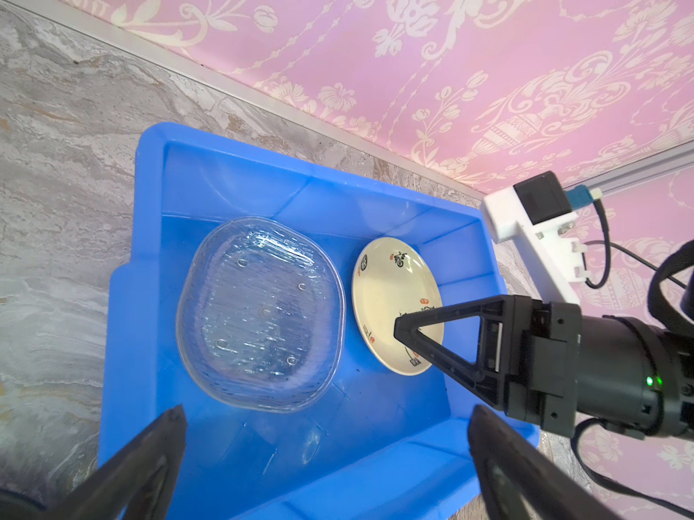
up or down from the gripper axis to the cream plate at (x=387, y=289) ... down
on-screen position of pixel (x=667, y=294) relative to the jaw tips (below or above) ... above
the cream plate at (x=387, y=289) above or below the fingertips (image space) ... above
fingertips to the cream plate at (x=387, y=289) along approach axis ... 240mm
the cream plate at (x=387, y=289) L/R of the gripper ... right
